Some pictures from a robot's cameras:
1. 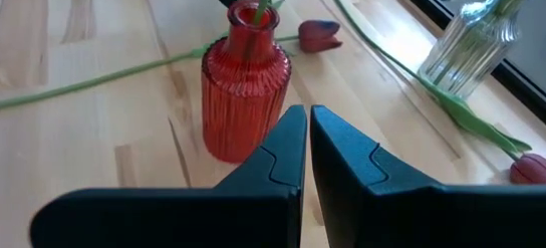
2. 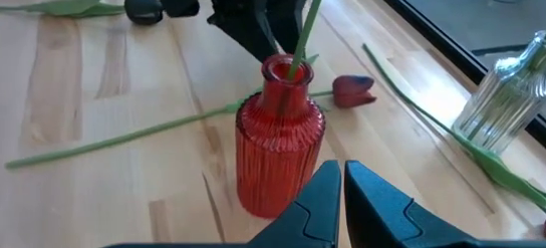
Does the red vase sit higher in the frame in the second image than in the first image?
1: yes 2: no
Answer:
2
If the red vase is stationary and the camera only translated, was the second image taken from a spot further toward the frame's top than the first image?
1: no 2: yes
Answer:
2
